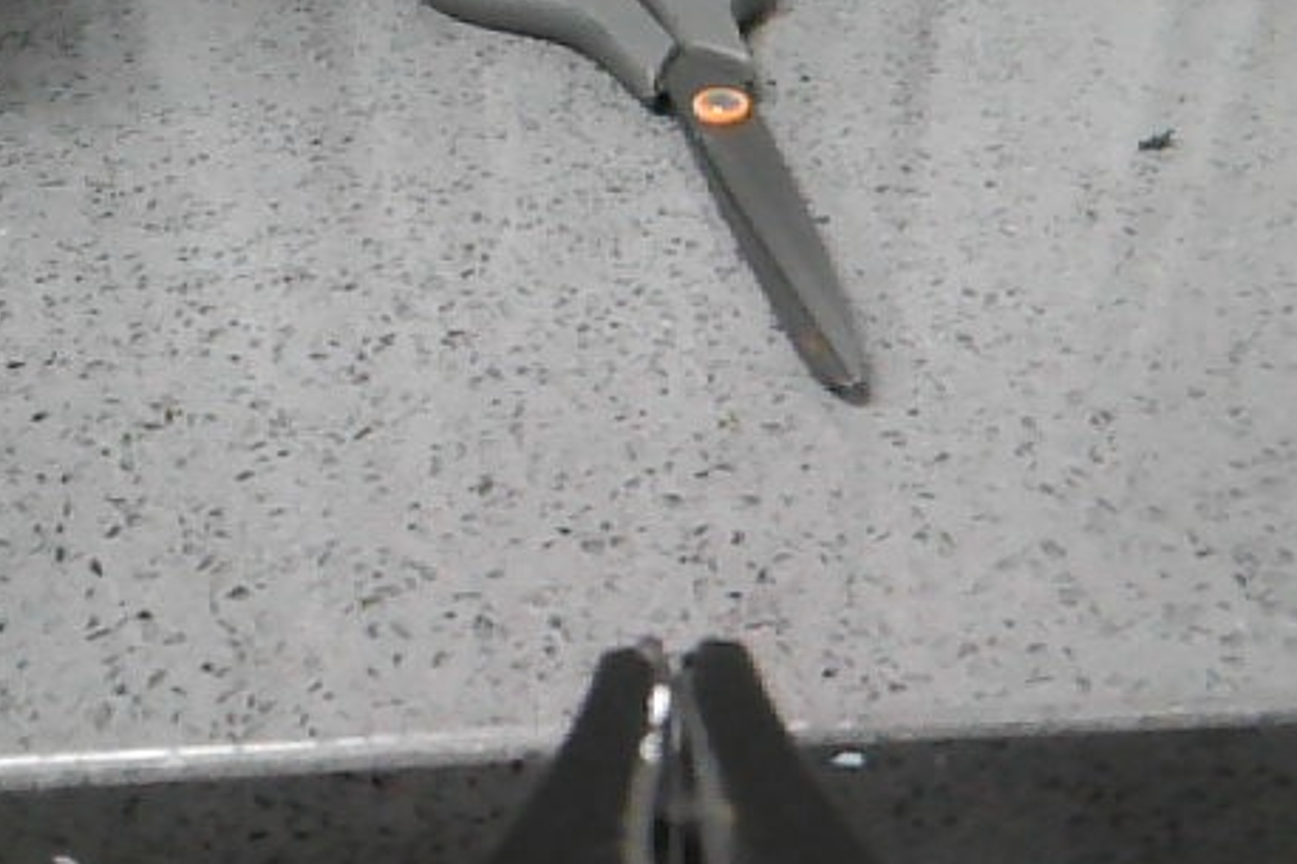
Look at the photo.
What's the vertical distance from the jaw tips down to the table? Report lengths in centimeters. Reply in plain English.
The tips are 3.7 centimetres up.

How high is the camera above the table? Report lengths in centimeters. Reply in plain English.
It's 13.4 centimetres up.

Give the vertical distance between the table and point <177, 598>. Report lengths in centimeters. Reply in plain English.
Its height is 0.0 centimetres.

